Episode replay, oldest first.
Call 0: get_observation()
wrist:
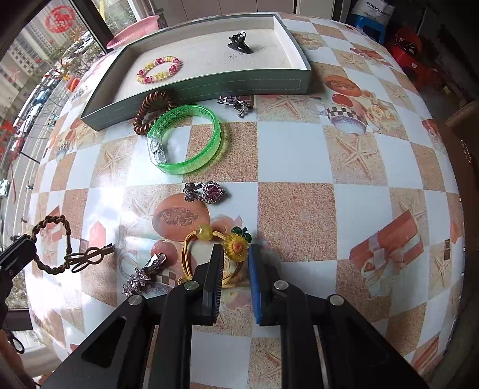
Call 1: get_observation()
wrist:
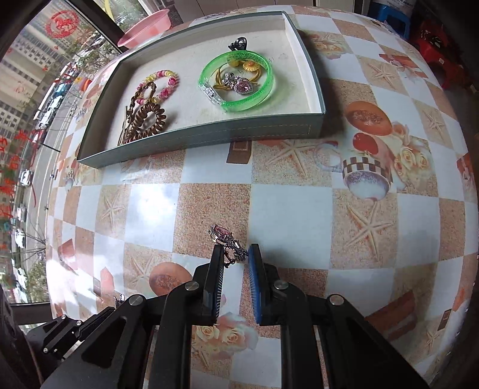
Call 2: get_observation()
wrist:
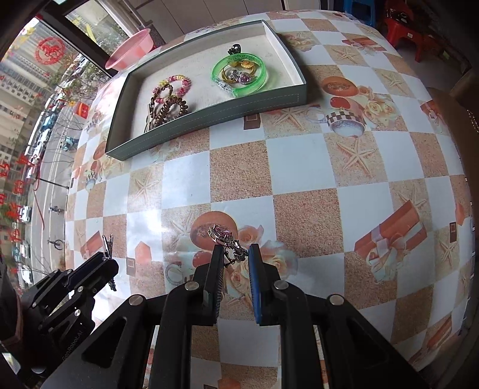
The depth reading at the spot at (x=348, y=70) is 178 millimeters.
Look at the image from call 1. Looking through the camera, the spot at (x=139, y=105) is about 201 millimeters away.
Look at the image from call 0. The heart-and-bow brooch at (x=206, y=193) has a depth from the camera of 145 millimeters.
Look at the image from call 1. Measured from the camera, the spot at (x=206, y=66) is 151 millimeters away.
